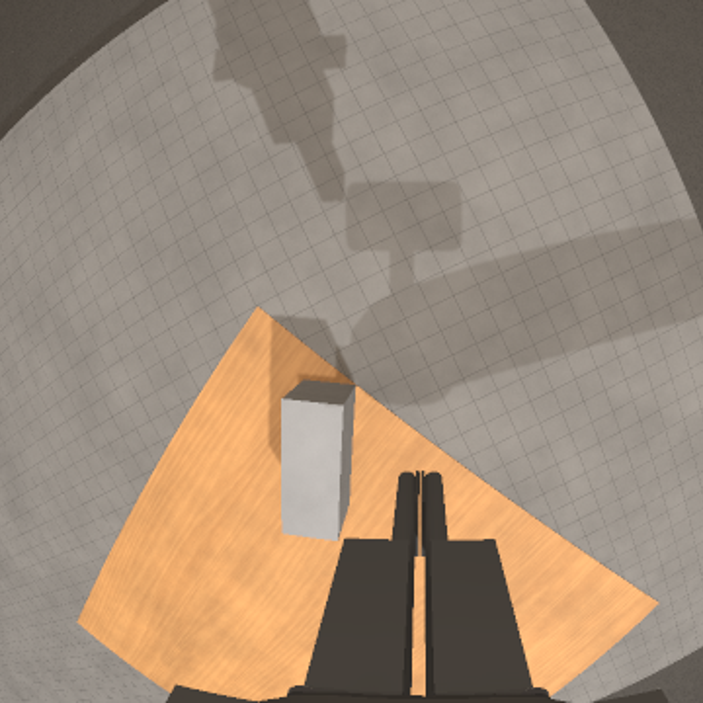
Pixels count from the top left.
fingertip-to-block distance = 13 centimetres.
fingertip-to-surface at x=444, y=235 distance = 20 centimetres.
fingertip-to-surface at x=487, y=467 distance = 18 centimetres.
fingertip-to-surface at x=108, y=344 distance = 30 centimetres.
